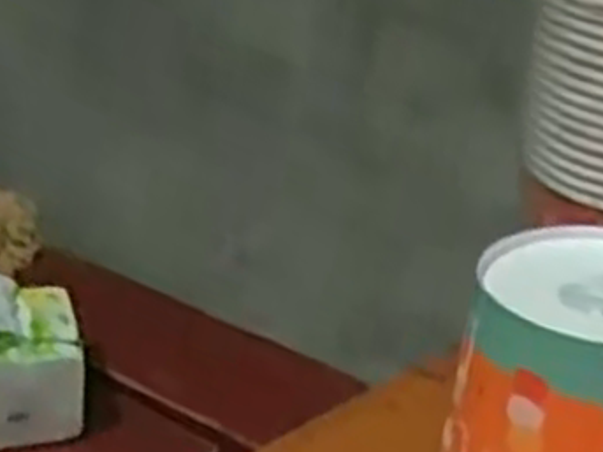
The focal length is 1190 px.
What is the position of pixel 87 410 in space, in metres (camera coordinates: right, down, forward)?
(-0.185, 0.160, 1.038)

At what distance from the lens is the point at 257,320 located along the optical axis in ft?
4.339

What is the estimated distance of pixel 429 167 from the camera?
1338 mm

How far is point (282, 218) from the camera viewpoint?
134.4 cm

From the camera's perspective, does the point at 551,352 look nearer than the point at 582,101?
Yes

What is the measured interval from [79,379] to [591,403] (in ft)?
1.995

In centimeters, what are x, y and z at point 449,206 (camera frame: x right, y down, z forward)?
(16.8, -2.2, 134.2)

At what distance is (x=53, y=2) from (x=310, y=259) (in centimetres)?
49.5

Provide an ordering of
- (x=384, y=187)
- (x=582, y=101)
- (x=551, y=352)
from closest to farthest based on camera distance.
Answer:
1. (x=551, y=352)
2. (x=582, y=101)
3. (x=384, y=187)

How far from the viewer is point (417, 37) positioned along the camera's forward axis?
1.326 meters

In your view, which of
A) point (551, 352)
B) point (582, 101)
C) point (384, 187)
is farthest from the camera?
point (384, 187)

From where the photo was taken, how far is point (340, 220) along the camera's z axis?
133.2 centimetres

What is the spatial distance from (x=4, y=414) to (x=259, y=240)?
417mm

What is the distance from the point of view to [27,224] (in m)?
1.384

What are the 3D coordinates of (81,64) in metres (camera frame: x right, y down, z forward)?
(-0.280, -0.206, 1.564)

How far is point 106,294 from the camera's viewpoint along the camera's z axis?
1.328 m

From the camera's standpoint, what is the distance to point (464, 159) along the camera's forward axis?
1.339 meters

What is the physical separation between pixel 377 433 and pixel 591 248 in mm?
196

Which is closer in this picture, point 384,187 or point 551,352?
point 551,352

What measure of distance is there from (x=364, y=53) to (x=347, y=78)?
0.033 m

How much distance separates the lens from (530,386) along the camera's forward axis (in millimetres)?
506

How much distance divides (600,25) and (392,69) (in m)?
0.686
